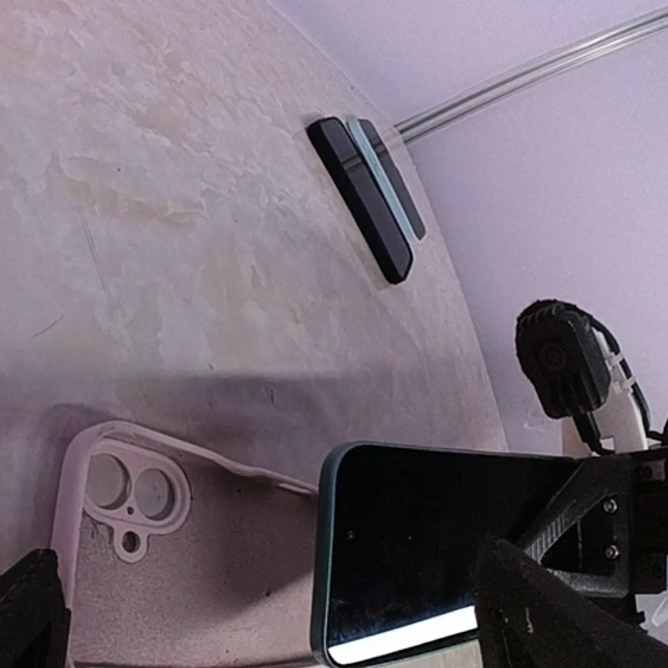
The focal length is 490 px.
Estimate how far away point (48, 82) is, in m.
0.161
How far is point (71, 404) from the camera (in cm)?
13.2
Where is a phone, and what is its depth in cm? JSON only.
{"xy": [331, 139], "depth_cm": 36.8}
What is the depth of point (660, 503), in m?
0.164
